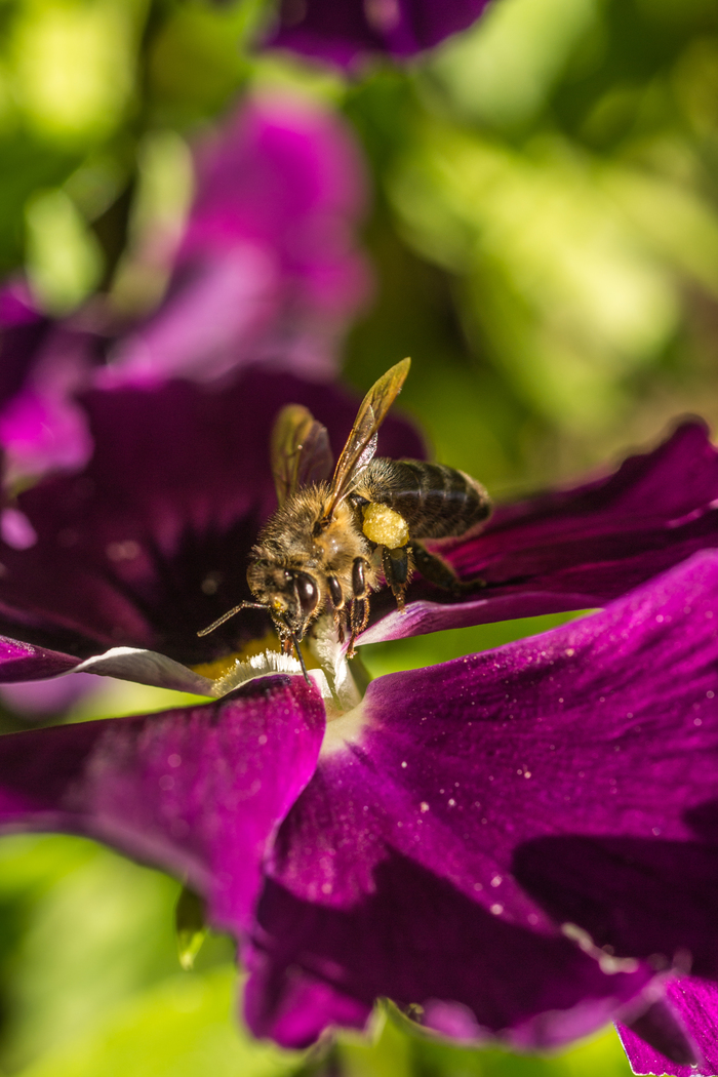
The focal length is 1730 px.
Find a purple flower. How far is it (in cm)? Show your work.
Location: (262, 251)
Endpoints: (199, 379), (326, 111)
Size in the image = sqrt((326 - 199)^2 + (379 - 111)^2) = 297 px
True size: about 2.4 cm
Distance from the camera = focal length * true size / size in the image = 1730 * 2.4 / 297 = 14.0 cm
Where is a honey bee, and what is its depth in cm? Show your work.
Location: (351, 522)
Endpoints: (204, 634), (409, 361)
Size in the image = sqrt((409 - 204)^2 + (634 - 361)^2) = 341 px
True size: about 1.5 cm
Distance from the camera = focal length * true size / size in the image = 1730 * 1.5 / 341 = 7.6 cm
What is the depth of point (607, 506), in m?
0.07
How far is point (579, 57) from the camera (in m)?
0.14
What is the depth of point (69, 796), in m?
0.06
